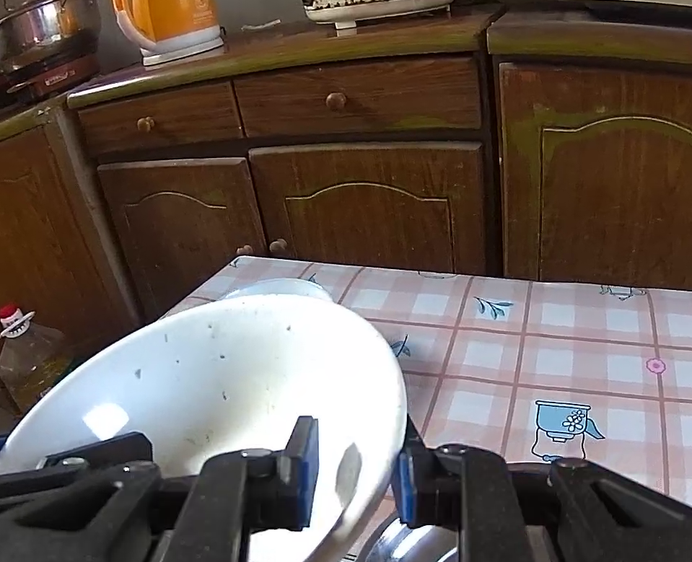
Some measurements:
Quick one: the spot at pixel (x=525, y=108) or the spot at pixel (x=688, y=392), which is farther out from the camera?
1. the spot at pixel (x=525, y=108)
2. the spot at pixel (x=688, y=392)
1
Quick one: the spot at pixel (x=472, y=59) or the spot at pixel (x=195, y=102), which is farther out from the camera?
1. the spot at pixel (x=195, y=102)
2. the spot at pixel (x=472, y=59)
1
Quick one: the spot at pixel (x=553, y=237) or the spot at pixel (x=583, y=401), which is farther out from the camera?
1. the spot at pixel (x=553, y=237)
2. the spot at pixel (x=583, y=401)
1
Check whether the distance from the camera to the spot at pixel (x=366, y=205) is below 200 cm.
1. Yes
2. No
1
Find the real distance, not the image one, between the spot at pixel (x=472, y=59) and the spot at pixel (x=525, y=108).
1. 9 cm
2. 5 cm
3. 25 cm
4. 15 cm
1
